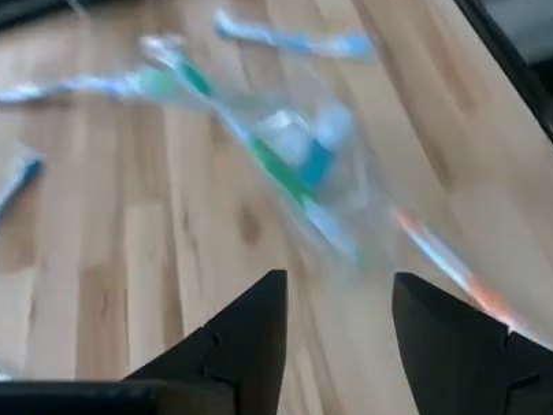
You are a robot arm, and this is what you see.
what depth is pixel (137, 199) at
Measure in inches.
16.2 inches
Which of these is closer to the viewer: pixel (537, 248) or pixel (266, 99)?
pixel (537, 248)
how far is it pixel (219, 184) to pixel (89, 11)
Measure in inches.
14.3 inches
